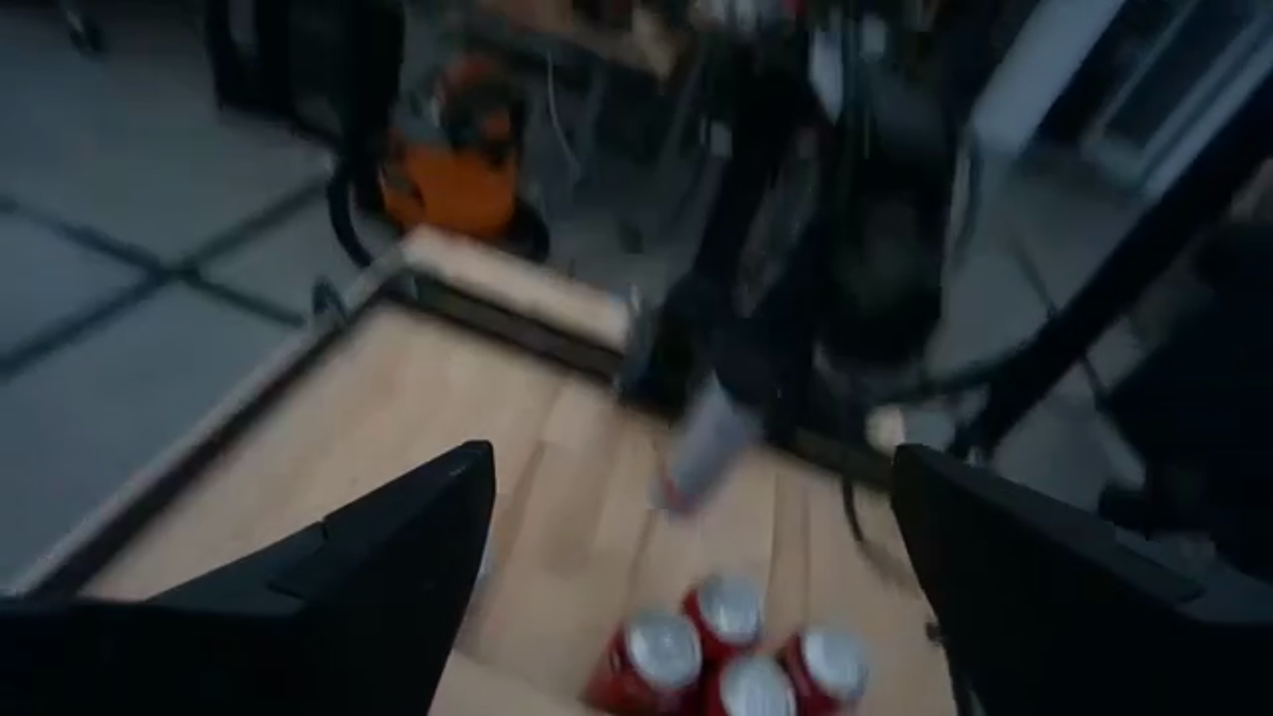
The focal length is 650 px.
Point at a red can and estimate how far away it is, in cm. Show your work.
Location: (643, 683)
Edges: (604, 651), (698, 680)
Span in the image = sqrt((698 - 604)^2 + (680 - 651)^2) = 98 px
Physical span: about 6.5 cm
Depth = focal length * physical span / span in the image = 650 * 6.5 / 98 = 43.1 cm
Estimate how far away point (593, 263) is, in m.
2.612
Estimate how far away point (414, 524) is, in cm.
7.7
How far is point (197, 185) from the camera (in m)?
2.236
